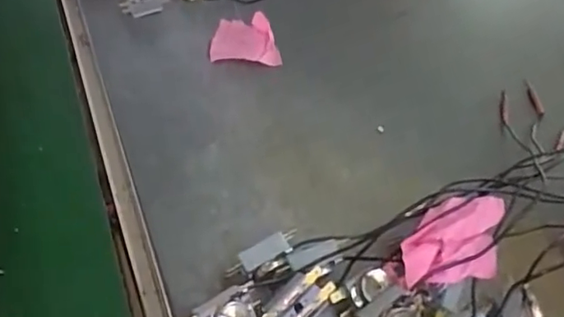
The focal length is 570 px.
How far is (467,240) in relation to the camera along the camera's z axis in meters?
0.427

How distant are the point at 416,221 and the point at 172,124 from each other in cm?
24.4

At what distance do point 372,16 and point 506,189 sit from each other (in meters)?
0.362

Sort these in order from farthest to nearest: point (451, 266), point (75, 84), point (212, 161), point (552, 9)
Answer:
point (552, 9) → point (75, 84) → point (212, 161) → point (451, 266)

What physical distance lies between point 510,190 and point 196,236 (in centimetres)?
24.8

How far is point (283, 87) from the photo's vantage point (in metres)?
0.614

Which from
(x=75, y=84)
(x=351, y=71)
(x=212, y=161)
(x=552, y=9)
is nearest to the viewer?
(x=212, y=161)

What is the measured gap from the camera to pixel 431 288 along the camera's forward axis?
0.417 m

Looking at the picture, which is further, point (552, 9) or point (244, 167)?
point (552, 9)

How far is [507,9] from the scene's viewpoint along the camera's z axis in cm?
171.7

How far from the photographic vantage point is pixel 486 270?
0.423 m

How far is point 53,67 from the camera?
0.636m

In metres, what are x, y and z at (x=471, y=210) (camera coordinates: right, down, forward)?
(0.141, 0.038, 0.442)

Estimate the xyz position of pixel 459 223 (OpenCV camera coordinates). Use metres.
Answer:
(0.128, 0.047, 0.431)

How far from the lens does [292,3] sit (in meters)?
0.745

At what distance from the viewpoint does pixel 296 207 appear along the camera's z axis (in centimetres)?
49.1

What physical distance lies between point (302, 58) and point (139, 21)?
0.203 m

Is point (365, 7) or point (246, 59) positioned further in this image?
point (365, 7)

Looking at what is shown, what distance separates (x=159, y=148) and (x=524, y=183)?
311mm

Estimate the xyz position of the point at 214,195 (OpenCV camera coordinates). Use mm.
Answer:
(-57, 31, 485)

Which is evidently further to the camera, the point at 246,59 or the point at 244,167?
the point at 246,59

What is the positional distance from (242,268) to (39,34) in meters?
0.447

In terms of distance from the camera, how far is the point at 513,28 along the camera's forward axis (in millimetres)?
1679
